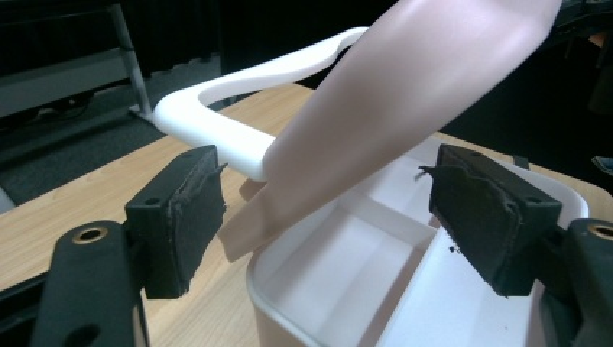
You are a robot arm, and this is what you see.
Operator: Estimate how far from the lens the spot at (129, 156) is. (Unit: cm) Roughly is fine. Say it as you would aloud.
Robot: Forty-six centimetres.
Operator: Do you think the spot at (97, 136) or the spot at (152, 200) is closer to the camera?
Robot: The spot at (152, 200).
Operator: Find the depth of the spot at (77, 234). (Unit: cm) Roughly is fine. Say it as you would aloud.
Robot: Seven centimetres.
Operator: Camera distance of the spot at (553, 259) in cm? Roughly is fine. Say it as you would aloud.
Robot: Seven centimetres.
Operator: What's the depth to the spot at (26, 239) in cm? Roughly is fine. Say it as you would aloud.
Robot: Thirty-four centimetres.
